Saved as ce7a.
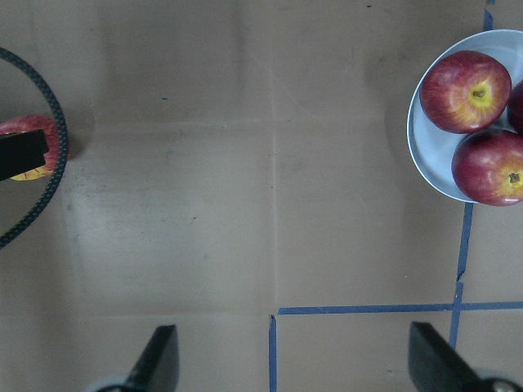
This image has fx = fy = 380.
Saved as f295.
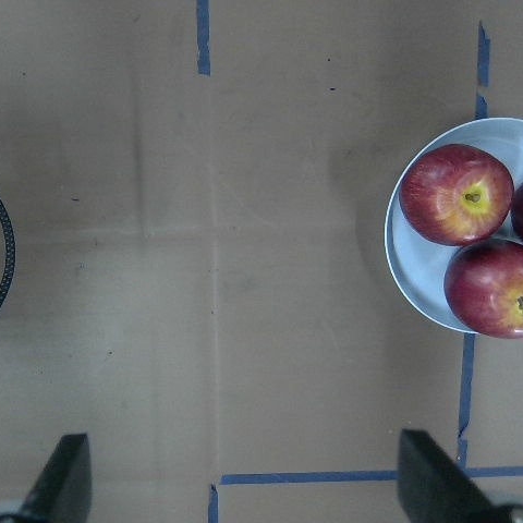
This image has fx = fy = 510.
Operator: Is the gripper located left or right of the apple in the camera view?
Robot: left
